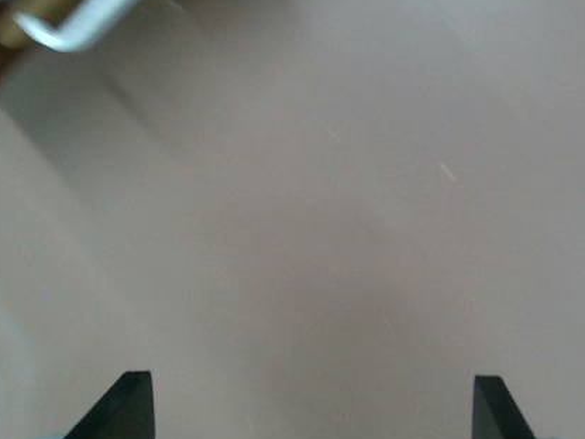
Which of these two is further from the camera: the surface at <471, 124>, the surface at <210, 304>?
=> surface at <210, 304>
Length of the straight line joining the surface at <298, 219> and the surface at <210, 304>? Measure in mm. Number only.
=> 119
Depth to the surface at <269, 267>, please. Measure in mm. Number only.
=> 513
For this image, is the surface at <130, 417> less than 63 mm away from the camera?
=> nope
How far away from the viewer does the surface at <395, 332> sit? Measure in mm. Number only.
=> 501
Is the surface at <368, 349> in excess of 410 mm from the lens?
=> yep
What's the length of the vector from the surface at <269, 267> to the surface at <368, 349>? Measure in mm. Number only.
=> 119
